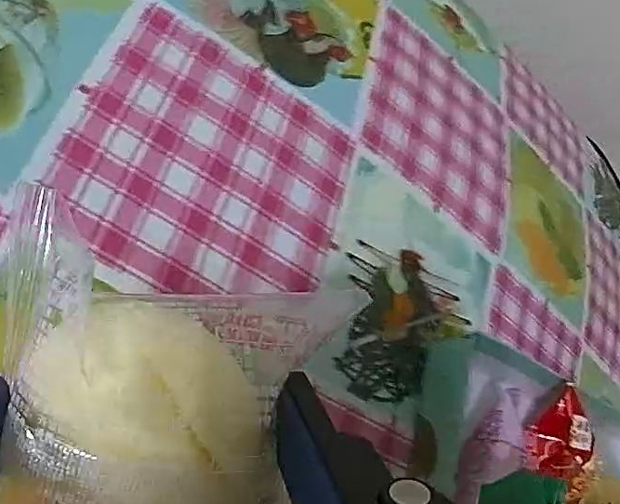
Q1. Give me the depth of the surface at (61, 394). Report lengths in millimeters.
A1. approximately 95 mm

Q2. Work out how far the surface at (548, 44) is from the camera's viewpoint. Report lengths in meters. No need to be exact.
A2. approximately 0.45 m

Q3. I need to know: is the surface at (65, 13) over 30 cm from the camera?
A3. no

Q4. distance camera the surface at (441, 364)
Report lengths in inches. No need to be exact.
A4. approximately 10 in

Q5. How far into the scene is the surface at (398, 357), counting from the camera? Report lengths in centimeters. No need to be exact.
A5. approximately 27 cm

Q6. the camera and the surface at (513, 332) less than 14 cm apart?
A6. no

